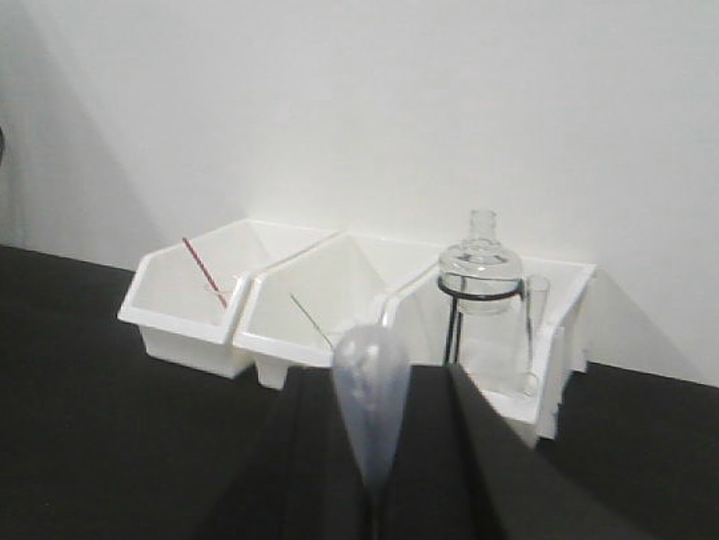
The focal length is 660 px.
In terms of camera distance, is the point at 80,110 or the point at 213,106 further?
the point at 80,110

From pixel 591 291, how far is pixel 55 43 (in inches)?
33.89

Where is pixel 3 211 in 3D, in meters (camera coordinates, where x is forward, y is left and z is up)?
(1.202, 0.641, 0.107)

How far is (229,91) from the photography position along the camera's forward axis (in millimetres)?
876

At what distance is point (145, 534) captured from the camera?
50.6 cm

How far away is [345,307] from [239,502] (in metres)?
0.740

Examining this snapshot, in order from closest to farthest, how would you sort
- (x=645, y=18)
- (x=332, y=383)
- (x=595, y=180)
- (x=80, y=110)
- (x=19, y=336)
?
1. (x=332, y=383)
2. (x=645, y=18)
3. (x=595, y=180)
4. (x=19, y=336)
5. (x=80, y=110)

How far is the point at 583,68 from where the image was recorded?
64.9 cm

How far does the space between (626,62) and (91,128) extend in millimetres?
785

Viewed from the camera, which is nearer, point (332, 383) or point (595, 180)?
point (332, 383)

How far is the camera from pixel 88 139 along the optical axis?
103.7 centimetres

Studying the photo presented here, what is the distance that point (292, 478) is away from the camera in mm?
89

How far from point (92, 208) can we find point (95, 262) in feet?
0.315

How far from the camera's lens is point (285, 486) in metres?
0.087

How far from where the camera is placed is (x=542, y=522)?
2.81 inches

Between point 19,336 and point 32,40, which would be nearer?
point 19,336

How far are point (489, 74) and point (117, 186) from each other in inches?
24.61

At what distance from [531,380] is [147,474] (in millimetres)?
333

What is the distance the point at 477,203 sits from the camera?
750 mm

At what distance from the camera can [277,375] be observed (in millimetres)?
687

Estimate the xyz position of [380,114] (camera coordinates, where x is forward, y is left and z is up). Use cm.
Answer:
(77.6, -2.5, 18.6)

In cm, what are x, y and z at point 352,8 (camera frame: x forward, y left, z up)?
(75.3, 0.9, 30.4)

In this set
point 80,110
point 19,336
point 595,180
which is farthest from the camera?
point 80,110
